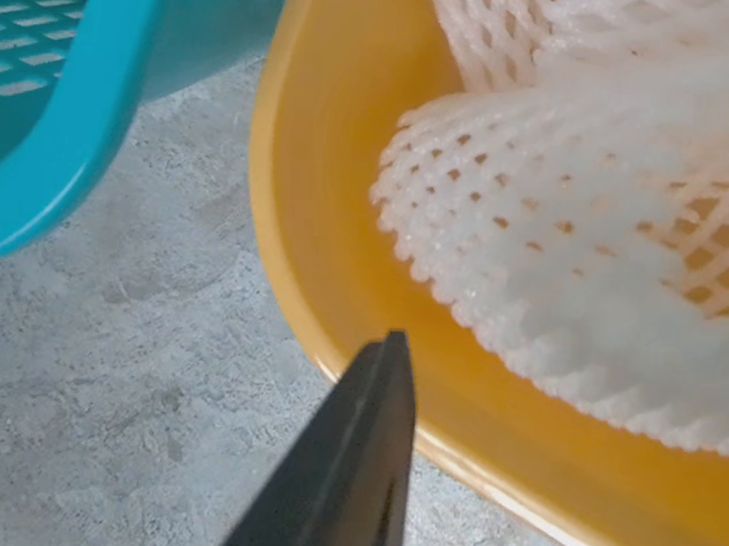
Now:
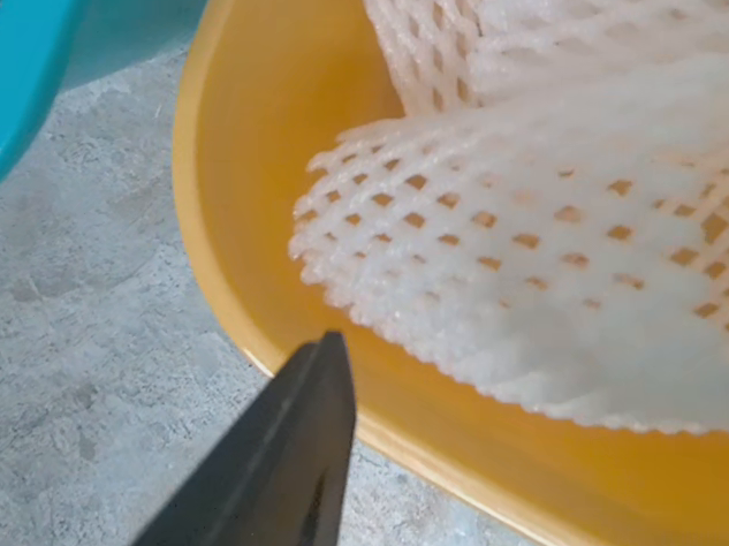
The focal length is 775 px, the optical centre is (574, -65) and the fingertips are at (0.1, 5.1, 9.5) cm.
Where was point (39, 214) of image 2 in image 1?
[127, 218]
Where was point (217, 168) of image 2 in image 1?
[291, 173]
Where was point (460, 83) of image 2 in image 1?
[529, 86]
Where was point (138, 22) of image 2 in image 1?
[216, 32]
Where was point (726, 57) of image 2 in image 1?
out of view
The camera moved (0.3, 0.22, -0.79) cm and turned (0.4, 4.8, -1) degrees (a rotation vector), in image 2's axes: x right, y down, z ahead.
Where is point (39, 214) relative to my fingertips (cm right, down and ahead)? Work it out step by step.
In image 1: (127, 218)
Lens distortion: small
Without the rotation = (127, 218) rotated by (-0.4, -4.8, 1) degrees = (29, 231)
Shift in y = 231 − 214 = 17 px
Pixels from centre = 231 − (-65) = 296 px
Depth = (focal length × move down − pixels from centre × move ahead) / shift = (775 × 0.22 − 296 × (-0.79)) / 17 = (170.5 − (-233.84)) / 17 = 404.34 / 17 = 23.8 cm
Right of the camera ≈ -16.4 cm
Down from the camera ≈ 7.9 cm
From the fingertips = (right, down, depth) − fingertips = (-16.4, 7.9, 23.8) − (0.1, 5.1, 9.5) = (-16.5, 2.8, 14.3) cm
Between the fingers? no
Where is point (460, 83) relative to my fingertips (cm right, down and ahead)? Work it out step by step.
In image 1: (529, 86)
Lens distortion: small
Without the rotation = (529, 86) rotated by (-0.4, -4.8, 1) degrees = (461, 92)
Shift in y = 92 − 83 = 9 px, too small to triangulate
Depth ≈ 18.0 cm
Right of the camera ≈ -2.7 cm
Down from the camera ≈ 3.2 cm
From the fingertips = (right, down, depth) − fingertips = (-2.7, 3.2, 18.0) − (0.1, 5.1, 9.5) = (-2.8, -1.9, 8.5) cm
Between the fingers? no
